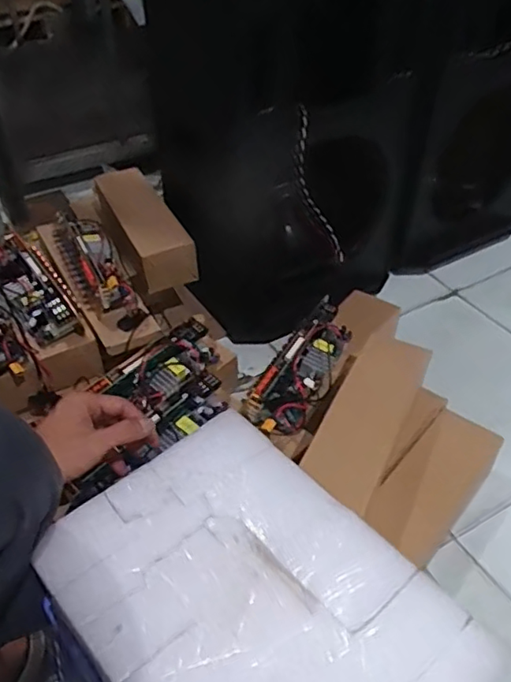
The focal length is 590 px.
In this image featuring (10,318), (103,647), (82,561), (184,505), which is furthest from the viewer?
(10,318)

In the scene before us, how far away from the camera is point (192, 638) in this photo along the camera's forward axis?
38.4cm

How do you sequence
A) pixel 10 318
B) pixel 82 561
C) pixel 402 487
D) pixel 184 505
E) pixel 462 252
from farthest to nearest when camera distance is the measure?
pixel 462 252 > pixel 10 318 > pixel 402 487 > pixel 184 505 > pixel 82 561

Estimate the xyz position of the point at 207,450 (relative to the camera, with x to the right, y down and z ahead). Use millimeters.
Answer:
(-41, 94, 497)

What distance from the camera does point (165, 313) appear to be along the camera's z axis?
1041 mm

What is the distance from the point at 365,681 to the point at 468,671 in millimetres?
65

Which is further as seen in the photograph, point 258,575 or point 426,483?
point 426,483

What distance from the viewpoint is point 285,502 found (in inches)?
18.37

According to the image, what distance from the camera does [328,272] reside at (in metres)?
1.125

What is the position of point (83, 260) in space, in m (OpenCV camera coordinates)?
(-0.264, -0.123, 0.892)

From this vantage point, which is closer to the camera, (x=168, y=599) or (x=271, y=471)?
(x=168, y=599)

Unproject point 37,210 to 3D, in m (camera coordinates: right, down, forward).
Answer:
(-0.550, -0.327, 1.467)

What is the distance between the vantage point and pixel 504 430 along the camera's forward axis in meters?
0.929

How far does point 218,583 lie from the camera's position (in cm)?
41.9

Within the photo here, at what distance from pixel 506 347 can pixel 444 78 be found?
460 millimetres

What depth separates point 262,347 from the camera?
104.9cm

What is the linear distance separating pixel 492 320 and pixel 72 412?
0.877 metres

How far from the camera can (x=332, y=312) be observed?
37.40 inches

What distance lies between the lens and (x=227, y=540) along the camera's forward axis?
44.5 cm

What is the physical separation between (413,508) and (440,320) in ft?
1.575

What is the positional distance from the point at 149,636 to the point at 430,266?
39.48 inches

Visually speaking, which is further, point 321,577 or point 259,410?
point 259,410

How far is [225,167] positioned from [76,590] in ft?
2.456
